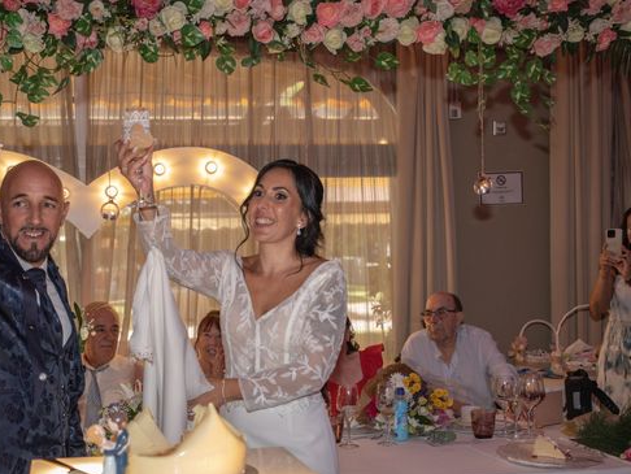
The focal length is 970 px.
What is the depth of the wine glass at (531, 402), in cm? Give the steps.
Endpoints: (531, 370), (531, 436)
True size ~ 23.9 cm
Size in the image = 436 - 370 = 66 px
Distance from the camera = focal length * true size / size in the image = 970 * 23.9 / 66 = 351.3 cm
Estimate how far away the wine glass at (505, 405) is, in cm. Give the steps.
Endpoints: (504, 376), (509, 435)
True size ~ 21.8 cm
Size in the image = sqrt((509 - 504)**2 + (435 - 376)**2) = 59 px
Distance from the camera = focal length * true size / size in the image = 970 * 21.8 / 59 = 358.4 cm
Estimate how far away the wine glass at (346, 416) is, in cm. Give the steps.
Endpoints: (348, 388), (347, 446)
True size ~ 22.5 cm
Size in the image = sqrt((348 - 347)**2 + (446 - 388)**2) = 58 px
Distance from the camera = focal length * true size / size in the image = 970 * 22.5 / 58 = 376.3 cm
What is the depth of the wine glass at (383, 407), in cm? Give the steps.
Endpoints: (386, 380), (385, 444)
True size ~ 24.9 cm
Size in the image = sqrt((386 - 385)**2 + (444 - 380)**2) = 64 px
Distance from the camera = focal length * true size / size in the image = 970 * 24.9 / 64 = 377.4 cm
